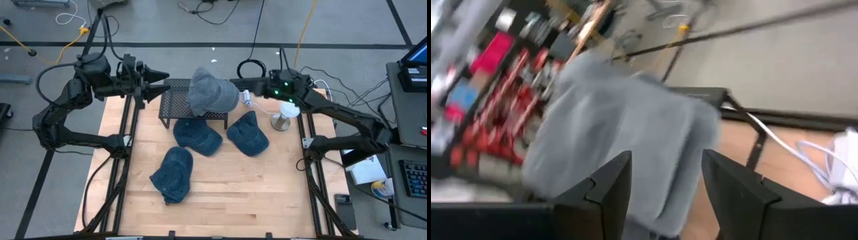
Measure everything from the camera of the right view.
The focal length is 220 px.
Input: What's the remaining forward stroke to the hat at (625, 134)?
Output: 11.2 cm
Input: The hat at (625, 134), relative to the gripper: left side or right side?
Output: left
